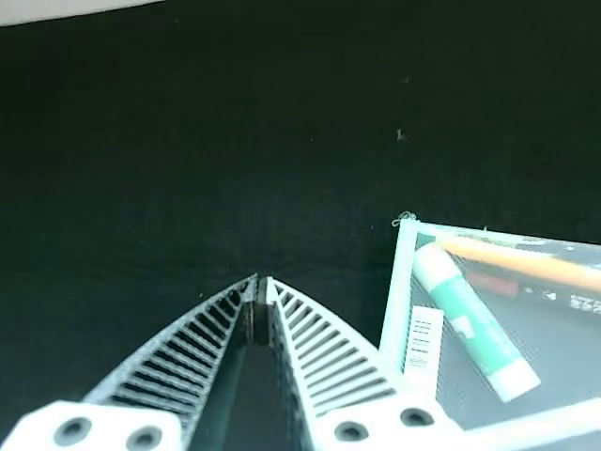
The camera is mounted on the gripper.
### What is the depth value of the point at (99, 26) (inches)? Number only.
19.1

### How far away does the point at (379, 208) sit from the point where this was shot (inches)? Number only.
10.6

### Straight-line distance, the point at (223, 326) to the point at (99, 26) (inches)? Number only.
19.5

### Not the pixel distance, the real one: how far is the point at (379, 208) from the point at (204, 231) (inches)? Number only.
4.7

### From the camera's point of view, which is nearer: the point at (204, 231) or the point at (103, 160)?
point at (204, 231)

### what is distance of the point at (223, 326) to the camera
In inches, please. Number only.
4.3

### Is the camera more than 20 inches away from the point at (88, 233)? Return a boolean.
false

